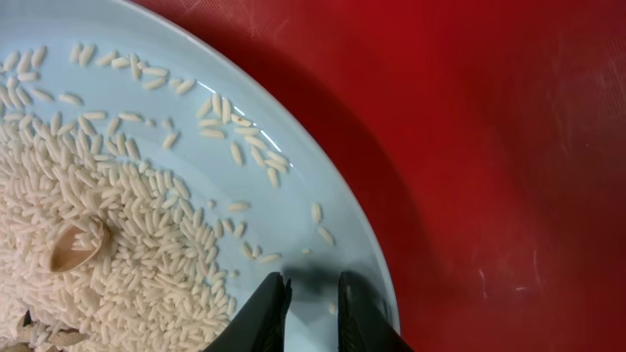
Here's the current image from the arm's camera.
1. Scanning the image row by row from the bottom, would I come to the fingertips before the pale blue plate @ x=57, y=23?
yes
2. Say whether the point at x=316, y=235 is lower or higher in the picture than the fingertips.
higher
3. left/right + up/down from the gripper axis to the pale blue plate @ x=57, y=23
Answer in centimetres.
left 6.5 / up 7.2
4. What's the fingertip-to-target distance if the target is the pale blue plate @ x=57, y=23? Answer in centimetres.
9.9
